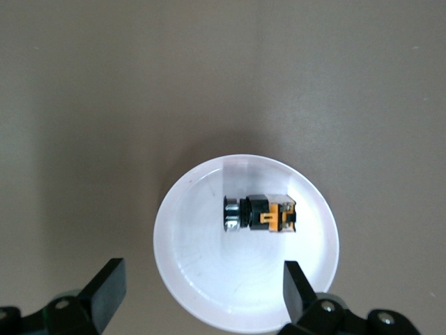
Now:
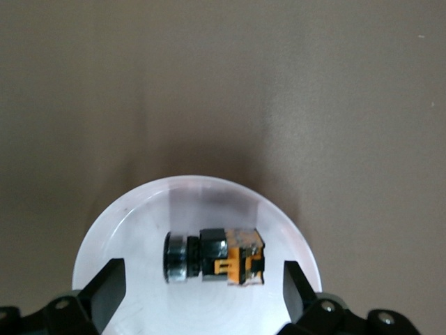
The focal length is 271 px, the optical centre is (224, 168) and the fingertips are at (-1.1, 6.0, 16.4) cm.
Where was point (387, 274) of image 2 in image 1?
[390, 231]
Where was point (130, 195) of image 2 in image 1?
[195, 171]
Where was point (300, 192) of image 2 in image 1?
[322, 168]
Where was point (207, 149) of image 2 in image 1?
[250, 135]
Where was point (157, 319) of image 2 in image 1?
[212, 265]
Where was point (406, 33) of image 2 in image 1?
[404, 45]
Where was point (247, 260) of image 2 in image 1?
[283, 214]
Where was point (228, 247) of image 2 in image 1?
[270, 204]
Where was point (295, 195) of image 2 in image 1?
[318, 169]
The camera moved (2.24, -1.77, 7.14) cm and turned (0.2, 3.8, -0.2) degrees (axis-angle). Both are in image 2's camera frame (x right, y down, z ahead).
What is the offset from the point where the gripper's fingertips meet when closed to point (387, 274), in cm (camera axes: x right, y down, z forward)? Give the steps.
Match in image 1: (390, 231)
Lens distortion: small
Corrected for the turn = (390, 231) rotated by (-0.2, -3.8, 0.2) degrees = (366, 230)
Shift in y = 230 − 274 = -44 px
Pixels from centre = 230 − 168 = 62 px
Depth = (focal length × move down − pixels from centre × move ahead) / shift = (271 × (-1.77) − 62 × 7.14) / (-44) = (-479.67 − 442.68) / (-44) = -922.35 / (-44) = 21.0 cm
Right of the camera ≈ 12.8 cm
Down from the camera ≈ 8.3 cm
Offset = (right, down, depth) − fingertips = (12.8, 8.3, 21.0) − (-1.1, 6.0, 16.4) = (13.9, 2.3, 4.6) cm
Between the fingers? no
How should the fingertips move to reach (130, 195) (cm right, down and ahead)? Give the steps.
Match in image 1: (195, 171)
Lens distortion: small
Corrected for the turn = (195, 171) rotated by (-0.2, -3.8, 0.2) degrees = (177, 172)
Shift in x = 177 − 130 = 47 px
Pixels from centre = 177 − 224 = -47 px
Depth = (focal length × move right − pixels from centre × move ahead) / shift = (271 × 2.24 − (-47) × 7.14) / 47 = (607.04 − (-335.58)) / 47 = 942.62 / 47 = 20.1 cm
Right of the camera = (x − centre x) × depth / focal length = (130 − 224) × 20.1 / 271 = -7.0 cm
Down from the camera = (y − centre y) × depth / focal length = (195 − 168) × 20.1 / 271 = 2.0 cm
Offset = (right, down, depth) − fingertips = (-7.0, 2.0, 20.1) − (-1.1, 6.0, 16.4) = (-5.9, -4.0, 3.7) cm
Between the fingers? no
